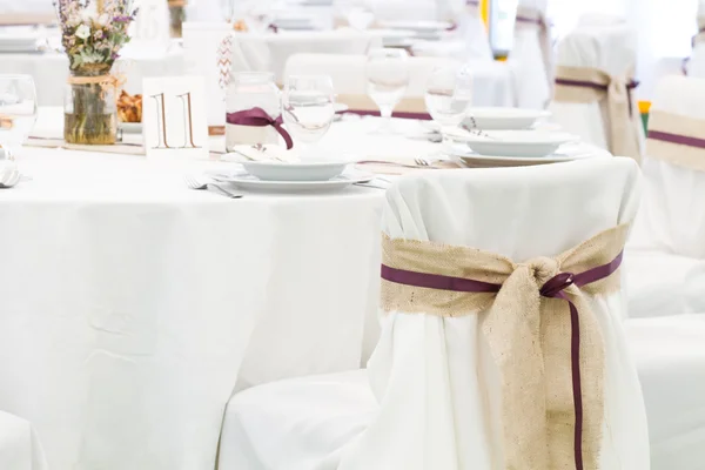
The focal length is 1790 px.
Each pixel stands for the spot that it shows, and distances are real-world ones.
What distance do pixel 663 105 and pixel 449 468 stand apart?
2468mm

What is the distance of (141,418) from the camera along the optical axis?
8.84ft

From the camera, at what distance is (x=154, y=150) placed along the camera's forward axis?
3.37 meters

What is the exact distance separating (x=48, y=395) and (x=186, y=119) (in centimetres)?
91

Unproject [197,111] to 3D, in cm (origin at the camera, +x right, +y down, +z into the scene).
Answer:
(-29, -24, 341)

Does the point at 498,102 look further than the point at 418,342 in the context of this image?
Yes

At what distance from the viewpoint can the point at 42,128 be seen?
13.2ft

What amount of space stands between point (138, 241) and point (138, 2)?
2276 millimetres

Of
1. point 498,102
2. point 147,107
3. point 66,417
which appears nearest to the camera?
point 66,417

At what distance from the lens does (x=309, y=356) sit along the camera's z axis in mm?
2827

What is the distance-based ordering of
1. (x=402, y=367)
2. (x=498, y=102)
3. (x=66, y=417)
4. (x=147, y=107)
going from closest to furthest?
(x=402, y=367) < (x=66, y=417) < (x=147, y=107) < (x=498, y=102)

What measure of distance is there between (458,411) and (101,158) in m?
1.32

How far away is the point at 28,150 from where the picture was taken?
3.50 meters

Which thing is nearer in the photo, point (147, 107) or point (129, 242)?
point (129, 242)

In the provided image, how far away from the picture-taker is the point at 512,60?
29.5 feet

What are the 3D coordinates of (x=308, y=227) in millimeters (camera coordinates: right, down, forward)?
(-66, -11, 2692)

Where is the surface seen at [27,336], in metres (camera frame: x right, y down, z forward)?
(-0.47, 0.15, 2.59)

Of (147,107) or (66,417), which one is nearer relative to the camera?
(66,417)

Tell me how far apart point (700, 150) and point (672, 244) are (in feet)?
1.00

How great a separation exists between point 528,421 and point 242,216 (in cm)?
58

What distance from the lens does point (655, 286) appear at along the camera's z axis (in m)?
3.98

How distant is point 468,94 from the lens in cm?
376

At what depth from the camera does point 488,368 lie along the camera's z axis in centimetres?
232
